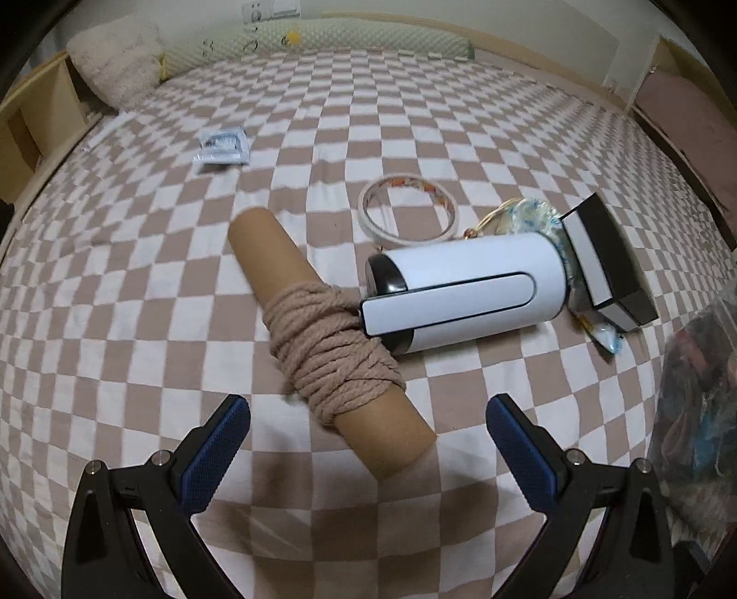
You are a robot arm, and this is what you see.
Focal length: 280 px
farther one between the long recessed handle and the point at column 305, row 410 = the point at column 305, row 410
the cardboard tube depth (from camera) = 16.2 cm
